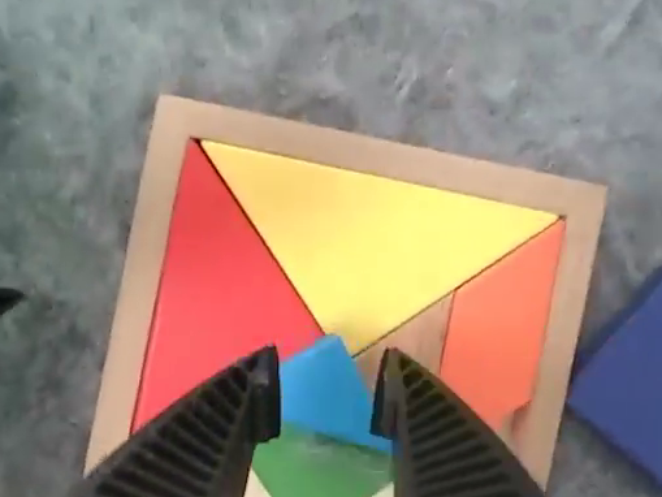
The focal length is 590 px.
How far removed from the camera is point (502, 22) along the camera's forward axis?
168mm

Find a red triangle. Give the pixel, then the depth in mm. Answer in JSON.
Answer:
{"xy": [212, 299], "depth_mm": 159}

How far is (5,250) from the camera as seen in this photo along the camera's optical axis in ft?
0.52

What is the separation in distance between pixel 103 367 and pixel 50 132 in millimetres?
66

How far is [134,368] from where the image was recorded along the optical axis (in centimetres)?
15.7

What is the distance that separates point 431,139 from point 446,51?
0.081 ft

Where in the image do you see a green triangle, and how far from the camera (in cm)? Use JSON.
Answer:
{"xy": [315, 483], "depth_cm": 15.6}

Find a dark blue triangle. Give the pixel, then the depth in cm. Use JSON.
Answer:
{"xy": [640, 377], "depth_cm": 16.0}

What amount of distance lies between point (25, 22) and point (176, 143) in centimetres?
5.6

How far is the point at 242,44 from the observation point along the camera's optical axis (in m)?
0.16

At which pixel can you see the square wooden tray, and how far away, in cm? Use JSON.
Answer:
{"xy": [380, 147], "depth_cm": 16.0}

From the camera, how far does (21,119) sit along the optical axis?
0.527 ft

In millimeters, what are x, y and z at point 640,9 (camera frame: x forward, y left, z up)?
(170, -86, 66)

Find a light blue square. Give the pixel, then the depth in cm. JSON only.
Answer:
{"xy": [334, 397], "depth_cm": 15.4}

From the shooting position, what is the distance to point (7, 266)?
16.0 centimetres

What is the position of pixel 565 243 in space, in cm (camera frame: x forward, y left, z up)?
(15.9, -6.2, 0.1)

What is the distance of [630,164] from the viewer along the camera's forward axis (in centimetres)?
16.9

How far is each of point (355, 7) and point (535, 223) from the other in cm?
7.6

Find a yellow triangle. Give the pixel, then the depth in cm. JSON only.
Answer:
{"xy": [380, 240], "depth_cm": 16.0}

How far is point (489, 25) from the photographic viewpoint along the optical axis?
16.7 centimetres
